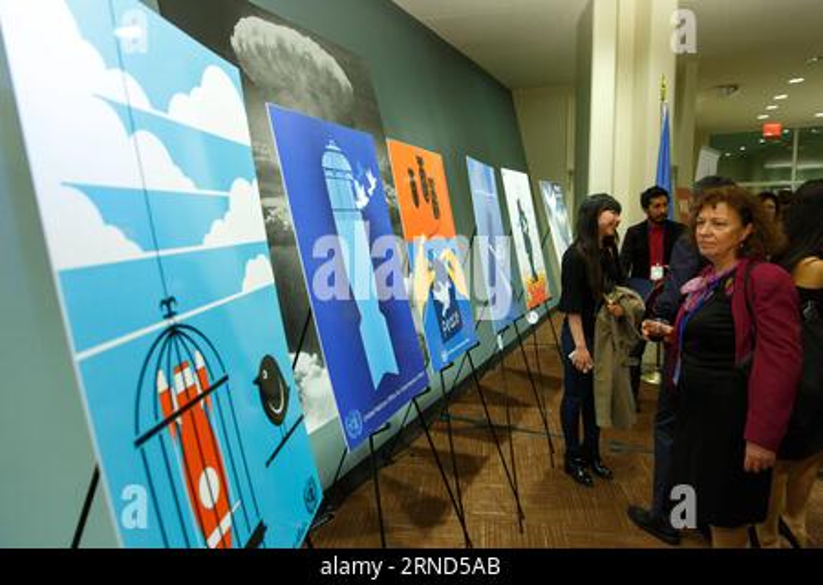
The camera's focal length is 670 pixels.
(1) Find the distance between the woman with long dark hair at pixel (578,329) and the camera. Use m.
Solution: 3.18 m
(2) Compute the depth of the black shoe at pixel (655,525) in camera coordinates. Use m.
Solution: 3.03 m
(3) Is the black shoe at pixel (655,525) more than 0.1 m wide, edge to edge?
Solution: no
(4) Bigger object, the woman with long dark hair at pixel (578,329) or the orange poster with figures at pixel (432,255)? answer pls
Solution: the woman with long dark hair
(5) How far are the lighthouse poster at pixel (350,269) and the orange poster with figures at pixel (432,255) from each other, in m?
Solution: 0.84 m
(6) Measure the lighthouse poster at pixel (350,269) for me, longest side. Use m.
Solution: 1.04 m
